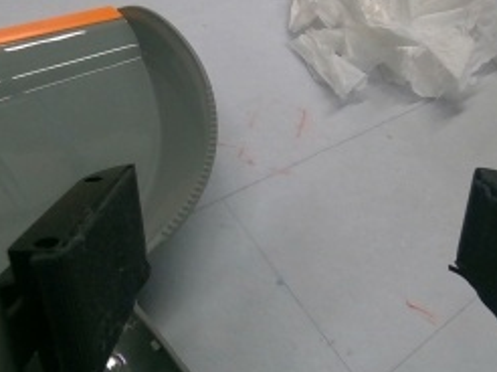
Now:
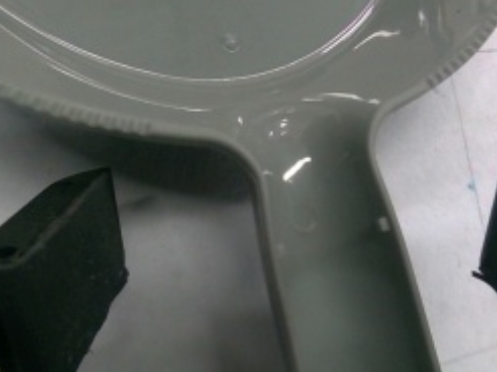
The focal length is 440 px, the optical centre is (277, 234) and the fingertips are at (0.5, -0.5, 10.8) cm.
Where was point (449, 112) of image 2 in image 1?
[239, 236]
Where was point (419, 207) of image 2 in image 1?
[240, 316]
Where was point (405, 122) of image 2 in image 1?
[205, 258]
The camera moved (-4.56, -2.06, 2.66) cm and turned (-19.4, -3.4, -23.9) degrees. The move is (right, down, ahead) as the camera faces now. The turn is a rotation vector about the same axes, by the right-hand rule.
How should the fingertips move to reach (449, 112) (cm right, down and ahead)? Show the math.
In image 1: (239, 236)
Lens distortion: small
Corrected for the turn = (239, 236) rotated by (19.4, 3.4, 23.9) degrees = (298, 75)
Shift in x = 298 - 449 = -151 px
Pixels from centre = 298 - 277 = 21 px
Depth = (focal length * move right - pixels from centre * move ahead) / shift = (440 * (-4.56) - 21 * 2.66) / (-151) = (-2006.4 - 55.86) / (-151) = -2062.26 / (-151) = 13.7 cm
Right of the camera = (x - centre x) * depth / focal length = (449 - 277) * 13.7 / 440 = 5.4 cm
Down from the camera = (y - centre y) * depth / focal length = (112 - 234) * 13.7 / 440 = -3.8 cm
Offset = (right, down, depth) - fingertips = (5.4, -3.8, 13.7) - (0.5, -0.5, 10.8) = (4.9, -3.3, 2.9) cm
Is that point where the fingertips would close? no
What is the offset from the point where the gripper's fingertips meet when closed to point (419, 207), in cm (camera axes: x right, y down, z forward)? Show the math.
In image 1: (240, 316)
Lens distortion: small
Corrected for the turn = (240, 316) rotated by (19.4, 3.4, 23.9) degrees = (267, 153)
Shift in x = 267 - 419 = -152 px
Pixels from centre = 267 - 277 = -10 px
Depth = (focal length * move right - pixels from centre * move ahead) / shift = (440 * (-4.56) - (-10) * 2.66) / (-152) = (-2006.4 - (-26.6)) / (-152) = -1979.8 / (-152) = 13.0 cm
Right of the camera = (x - centre x) * depth / focal length = (419 - 277) * 13.0 / 440 = 4.2 cm
Down from the camera = (y - centre y) * depth / focal length = (207 - 234) * 13.0 / 440 = -0.8 cm
Offset = (right, down, depth) - fingertips = (4.2, -0.8, 13.0) - (0.5, -0.5, 10.8) = (3.7, -0.3, 2.2) cm
Is that point where the fingertips would close? no
